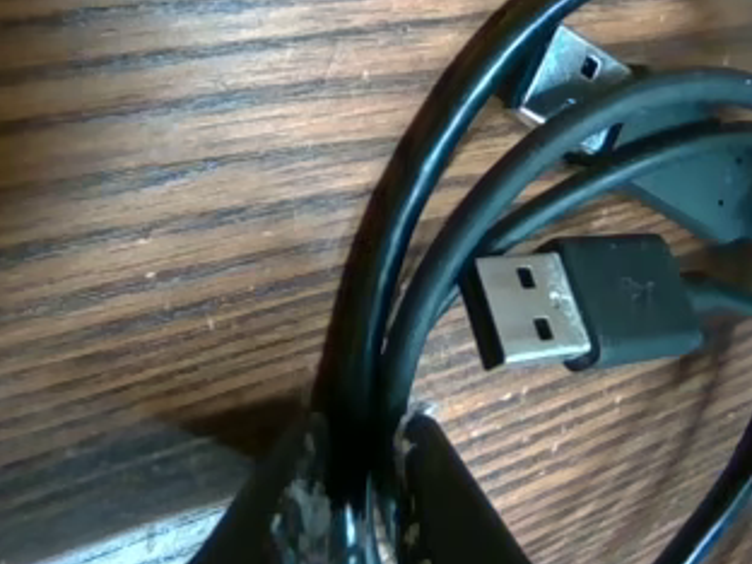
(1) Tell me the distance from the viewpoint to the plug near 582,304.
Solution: 9.1 cm
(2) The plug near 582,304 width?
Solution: 1.5 cm
